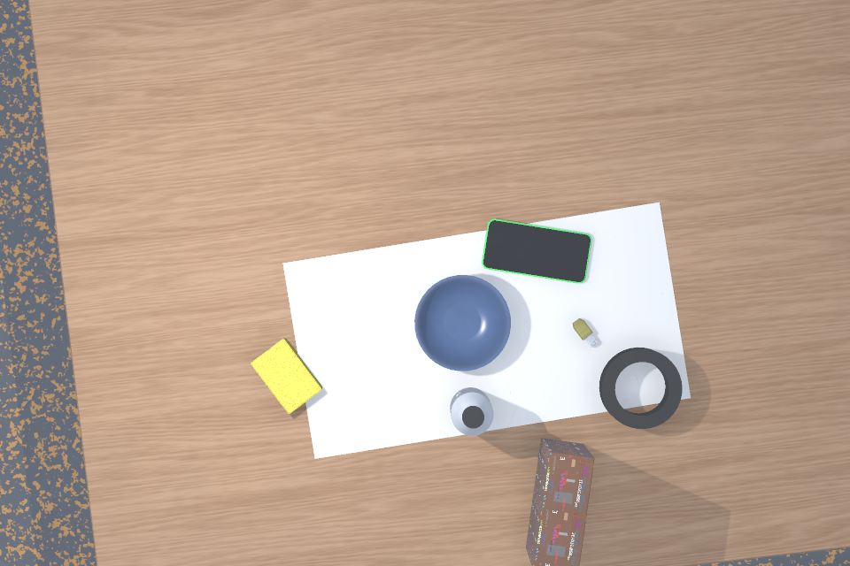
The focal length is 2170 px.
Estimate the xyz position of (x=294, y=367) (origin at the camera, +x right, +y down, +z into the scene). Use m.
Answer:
(-0.184, 0.119, 3.066)

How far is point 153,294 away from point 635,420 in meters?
0.708

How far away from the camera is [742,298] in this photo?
310.3 centimetres

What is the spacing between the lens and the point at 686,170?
3100 millimetres

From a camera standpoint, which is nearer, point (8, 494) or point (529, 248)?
point (529, 248)

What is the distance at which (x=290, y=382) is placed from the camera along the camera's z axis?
120.72 inches

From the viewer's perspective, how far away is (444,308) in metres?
3.098

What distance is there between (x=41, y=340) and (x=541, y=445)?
3.504 ft

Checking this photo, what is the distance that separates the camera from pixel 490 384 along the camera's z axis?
3104 millimetres

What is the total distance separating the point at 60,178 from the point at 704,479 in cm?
101.6

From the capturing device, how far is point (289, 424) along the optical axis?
3.106 meters

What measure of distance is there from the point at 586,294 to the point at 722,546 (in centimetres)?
40.9

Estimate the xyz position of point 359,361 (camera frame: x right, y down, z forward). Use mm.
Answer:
(-94, 112, 3104)

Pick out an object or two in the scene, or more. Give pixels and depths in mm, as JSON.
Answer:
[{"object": "sponge", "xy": [286, 376], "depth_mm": 3066}]

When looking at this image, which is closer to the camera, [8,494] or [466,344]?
[466,344]

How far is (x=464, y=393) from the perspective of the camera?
2.993 metres

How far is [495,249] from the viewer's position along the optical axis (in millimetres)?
3093
